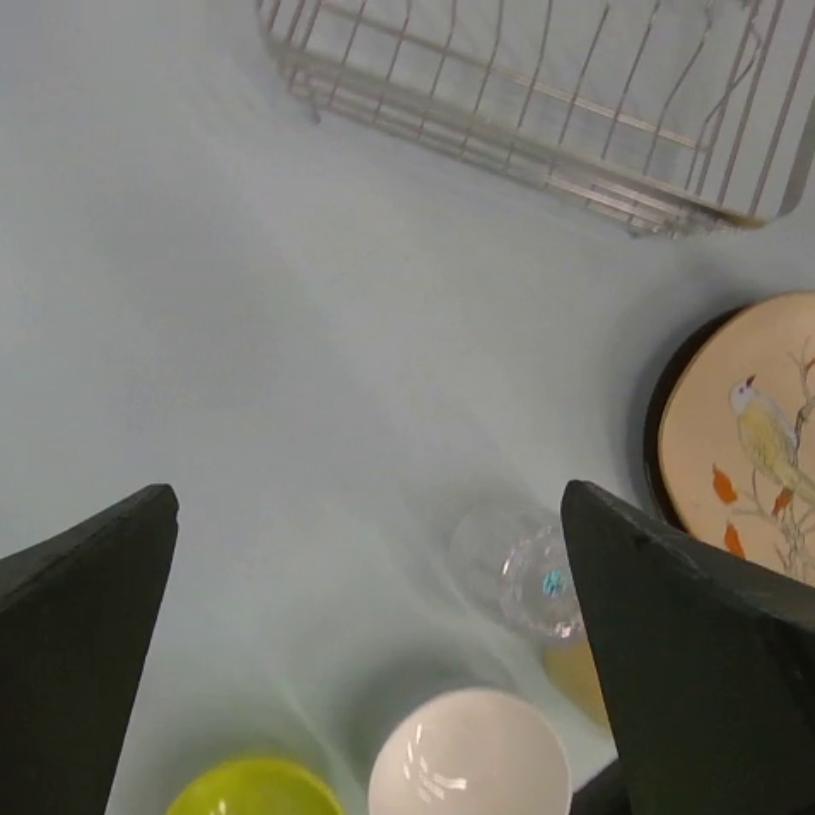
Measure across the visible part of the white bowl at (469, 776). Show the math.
Physical size ≈ 11.3 cm
Edge pixels: (380, 753), (566, 753)
Size in the image = 566 - 380 = 186 px
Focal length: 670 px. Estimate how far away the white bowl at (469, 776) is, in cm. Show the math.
Distance = focal length · physical size / size in the image = 670 · 11.3 / 186 = 40.7 cm
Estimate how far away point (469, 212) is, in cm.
44.6
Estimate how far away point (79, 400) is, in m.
0.419
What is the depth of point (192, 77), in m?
0.429
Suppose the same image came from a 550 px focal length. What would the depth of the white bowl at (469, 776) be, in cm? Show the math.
Distance = focal length · physical size / size in the image = 550 · 11.3 / 186 = 33.4 cm
